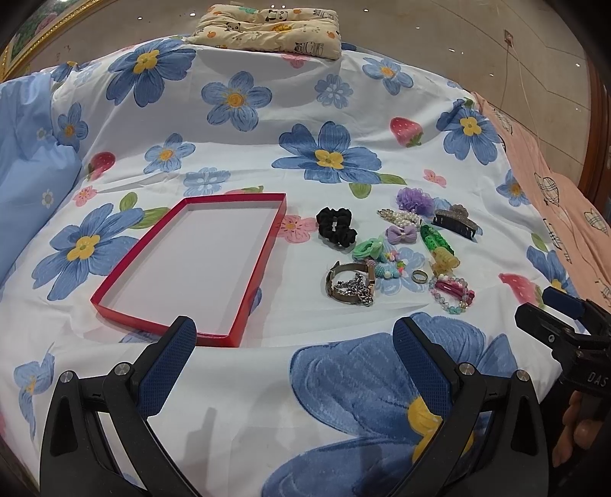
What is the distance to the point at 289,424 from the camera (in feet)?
0.45

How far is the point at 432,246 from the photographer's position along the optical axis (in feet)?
1.05

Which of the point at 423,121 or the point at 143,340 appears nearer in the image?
the point at 143,340

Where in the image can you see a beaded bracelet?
(452, 295)

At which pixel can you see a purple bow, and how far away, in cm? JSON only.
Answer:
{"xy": [401, 234], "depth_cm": 33.5}

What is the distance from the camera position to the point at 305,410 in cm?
14.9

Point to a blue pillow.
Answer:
(27, 161)

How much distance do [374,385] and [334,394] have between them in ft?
0.11

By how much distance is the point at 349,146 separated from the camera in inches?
23.99

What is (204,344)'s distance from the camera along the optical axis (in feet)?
0.61

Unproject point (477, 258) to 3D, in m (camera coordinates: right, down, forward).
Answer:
(0.304, 0.012, 0.307)

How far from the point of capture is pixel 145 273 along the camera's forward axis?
289mm

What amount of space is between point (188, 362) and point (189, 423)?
2.04 inches

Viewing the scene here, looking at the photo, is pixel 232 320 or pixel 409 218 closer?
pixel 232 320

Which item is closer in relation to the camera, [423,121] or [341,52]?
[341,52]

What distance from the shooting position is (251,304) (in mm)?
242

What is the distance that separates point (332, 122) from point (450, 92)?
0.51 meters

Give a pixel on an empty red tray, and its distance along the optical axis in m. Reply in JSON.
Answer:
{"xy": [267, 244], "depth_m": 0.300}

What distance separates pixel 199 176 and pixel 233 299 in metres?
0.36

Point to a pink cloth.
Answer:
[553, 183]

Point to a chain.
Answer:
(351,285)

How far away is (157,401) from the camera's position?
6.2cm

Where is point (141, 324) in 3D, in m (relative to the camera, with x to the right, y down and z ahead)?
(-0.160, 0.076, 0.200)
